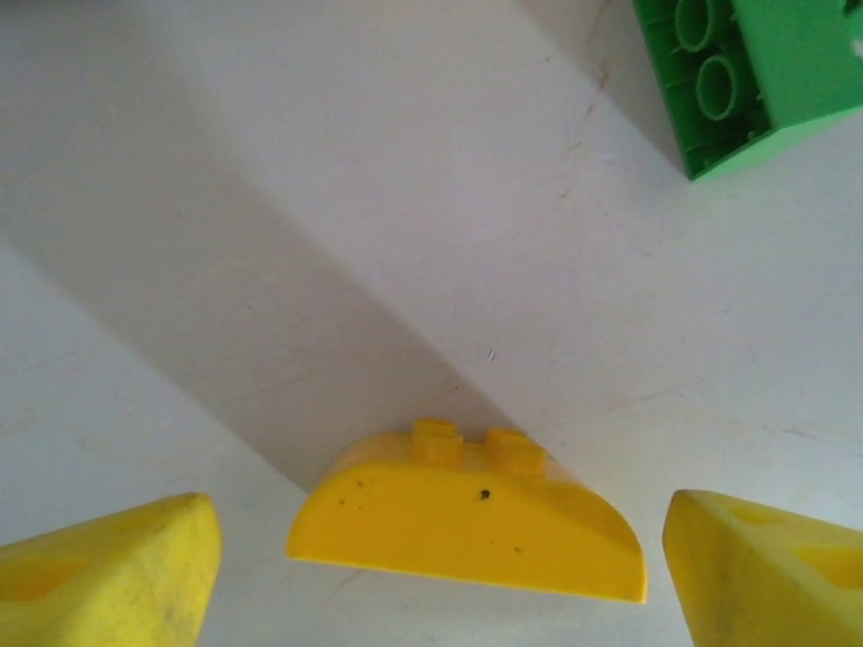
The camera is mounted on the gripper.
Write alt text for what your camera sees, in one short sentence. A curved yellow toy brick lies between two yellow gripper fingers on a pale surface, with a green brick at the upper right.
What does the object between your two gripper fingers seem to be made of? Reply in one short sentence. It seems to be made of hard, glossy plastic.
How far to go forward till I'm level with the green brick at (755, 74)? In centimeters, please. Estimated 3.9 cm.
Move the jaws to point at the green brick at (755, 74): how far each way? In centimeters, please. The move is 5.8 cm right and 7.1 cm up.
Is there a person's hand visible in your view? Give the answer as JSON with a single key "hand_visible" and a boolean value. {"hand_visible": false}
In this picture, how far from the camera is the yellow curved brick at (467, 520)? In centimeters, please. The camera is 8.8 cm from the yellow curved brick at (467, 520).
